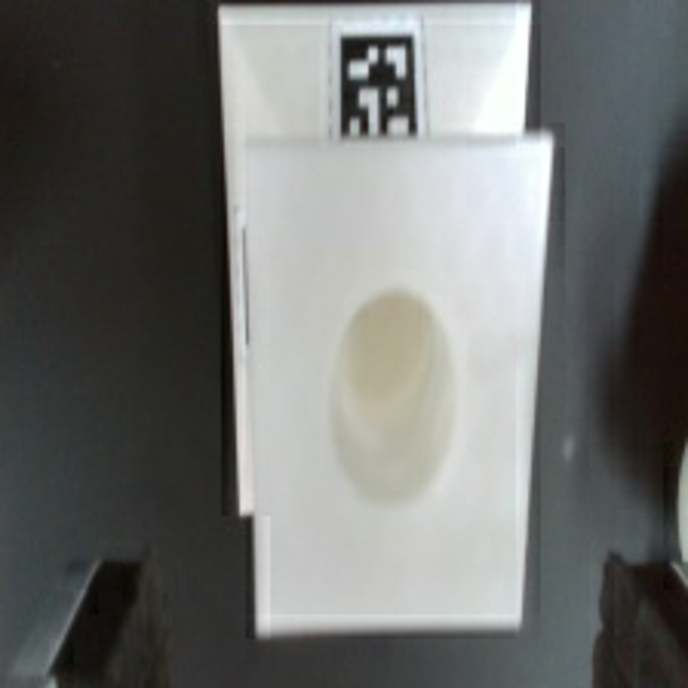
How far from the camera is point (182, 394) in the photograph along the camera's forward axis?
16.3 cm

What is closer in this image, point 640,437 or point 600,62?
point 600,62

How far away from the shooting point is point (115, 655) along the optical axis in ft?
0.224

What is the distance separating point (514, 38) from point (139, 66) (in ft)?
0.366

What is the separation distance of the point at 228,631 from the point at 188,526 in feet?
0.089

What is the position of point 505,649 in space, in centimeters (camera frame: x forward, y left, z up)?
(18.1, -5.8, -6.5)

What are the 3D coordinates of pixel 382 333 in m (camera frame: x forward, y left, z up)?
(0.108, -0.007, 0.001)

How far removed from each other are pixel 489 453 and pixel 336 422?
31 mm

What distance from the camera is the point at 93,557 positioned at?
17.1cm

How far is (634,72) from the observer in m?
0.149

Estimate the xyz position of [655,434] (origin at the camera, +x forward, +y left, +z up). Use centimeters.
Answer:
(16.8, -10.6, -1.9)

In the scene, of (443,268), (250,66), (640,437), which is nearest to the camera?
(443,268)

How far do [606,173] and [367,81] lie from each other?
0.255 feet

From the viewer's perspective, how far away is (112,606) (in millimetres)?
73

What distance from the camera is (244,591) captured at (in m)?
0.175

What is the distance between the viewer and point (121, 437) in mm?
165

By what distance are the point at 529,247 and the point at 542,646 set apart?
0.124 m

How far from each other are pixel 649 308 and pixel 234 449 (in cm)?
14.1

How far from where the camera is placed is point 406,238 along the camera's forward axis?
0.296 feet

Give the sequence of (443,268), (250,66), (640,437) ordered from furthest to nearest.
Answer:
1. (640,437)
2. (250,66)
3. (443,268)

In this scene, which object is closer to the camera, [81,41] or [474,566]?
[474,566]

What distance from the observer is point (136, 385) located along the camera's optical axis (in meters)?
0.162

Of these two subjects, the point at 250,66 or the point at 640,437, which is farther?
the point at 640,437
